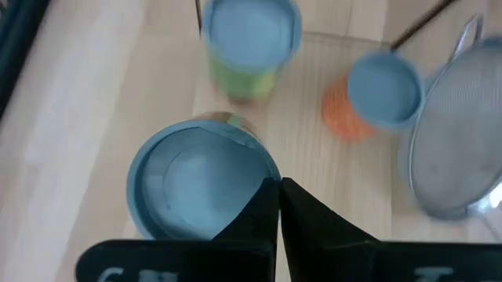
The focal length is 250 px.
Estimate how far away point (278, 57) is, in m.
0.169
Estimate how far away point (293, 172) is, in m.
0.237
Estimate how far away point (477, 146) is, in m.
0.286
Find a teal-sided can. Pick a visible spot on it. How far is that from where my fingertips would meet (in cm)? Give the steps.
Where the fingertips would meet: at (276, 188), depth ≈ 11.0 cm
Teal-sided can: at (252, 27), depth ≈ 17.0 cm
Ahead = object depth - fingertip depth = 17.0 - 11.0 = 6.0 cm
Right of the fingertips ≈ -1.1 cm
Down from the fingertips ≈ -9.7 cm
Distance = sqrt(ahead^2 + right^2 + down^2) = sqrt(6.0^2 + (-1.1)^2 + (-9.7)^2) = 11.5 cm
